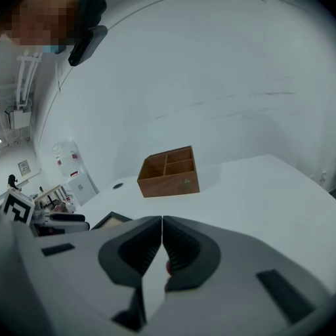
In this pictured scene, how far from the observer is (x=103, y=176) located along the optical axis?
3.190ft

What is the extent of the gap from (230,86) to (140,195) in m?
0.75

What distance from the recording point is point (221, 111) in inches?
19.92

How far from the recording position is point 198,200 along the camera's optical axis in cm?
27.0

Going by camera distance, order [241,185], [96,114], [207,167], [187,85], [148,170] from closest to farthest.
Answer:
[241,185] → [148,170] → [207,167] → [187,85] → [96,114]

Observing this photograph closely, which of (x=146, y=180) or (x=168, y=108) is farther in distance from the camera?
(x=168, y=108)

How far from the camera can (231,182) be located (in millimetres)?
294

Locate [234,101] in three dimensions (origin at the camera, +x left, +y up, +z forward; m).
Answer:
(-0.395, 0.381, 0.462)

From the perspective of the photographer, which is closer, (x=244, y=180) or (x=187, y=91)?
(x=244, y=180)

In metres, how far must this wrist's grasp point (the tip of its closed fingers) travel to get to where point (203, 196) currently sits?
0.21

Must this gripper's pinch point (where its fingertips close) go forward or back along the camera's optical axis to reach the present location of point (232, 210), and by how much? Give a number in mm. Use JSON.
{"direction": "forward", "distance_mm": 101}

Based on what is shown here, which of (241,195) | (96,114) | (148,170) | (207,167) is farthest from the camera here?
(96,114)

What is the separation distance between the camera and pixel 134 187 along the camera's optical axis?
1.495 ft

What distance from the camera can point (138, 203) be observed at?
32.4 centimetres

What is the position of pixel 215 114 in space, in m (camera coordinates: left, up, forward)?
(-0.285, 0.313, 0.521)

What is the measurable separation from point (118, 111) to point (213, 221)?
86.5cm

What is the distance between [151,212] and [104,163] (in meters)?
0.87

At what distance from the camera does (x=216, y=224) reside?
0.19 metres

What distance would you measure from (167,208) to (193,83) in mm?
670

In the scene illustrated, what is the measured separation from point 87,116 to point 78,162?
605mm

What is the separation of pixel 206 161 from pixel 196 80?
504 millimetres

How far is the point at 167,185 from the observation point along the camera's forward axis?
0.30m

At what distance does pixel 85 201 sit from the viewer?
0.96 metres

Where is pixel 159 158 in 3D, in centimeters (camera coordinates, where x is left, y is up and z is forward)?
(3.3, 3.8, 39.6)

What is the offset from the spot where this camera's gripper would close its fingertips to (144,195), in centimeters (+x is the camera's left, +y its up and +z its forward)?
(6.9, -4.5, 23.3)

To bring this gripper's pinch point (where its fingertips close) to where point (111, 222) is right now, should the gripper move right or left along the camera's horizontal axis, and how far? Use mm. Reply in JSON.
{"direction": "left", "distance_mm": 151}

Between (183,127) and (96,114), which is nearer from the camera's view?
(183,127)
